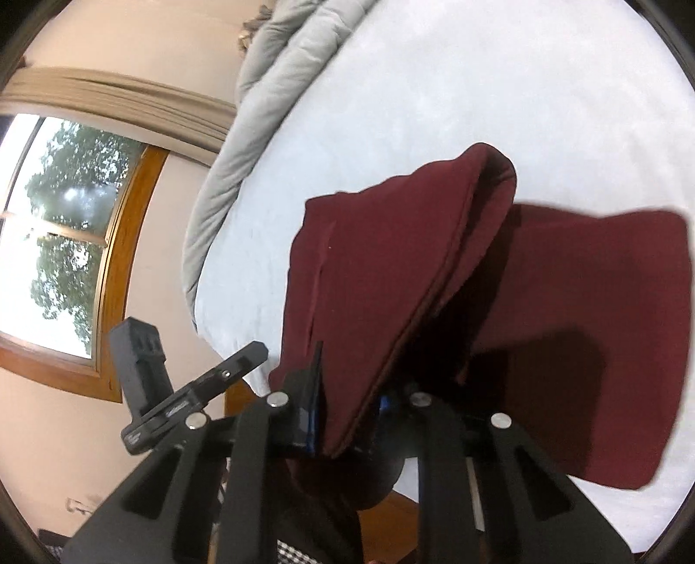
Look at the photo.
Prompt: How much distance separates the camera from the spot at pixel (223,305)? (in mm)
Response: 595 mm

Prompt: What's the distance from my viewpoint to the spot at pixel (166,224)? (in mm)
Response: 1074 mm

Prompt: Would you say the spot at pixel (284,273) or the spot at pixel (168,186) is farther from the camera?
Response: the spot at pixel (168,186)

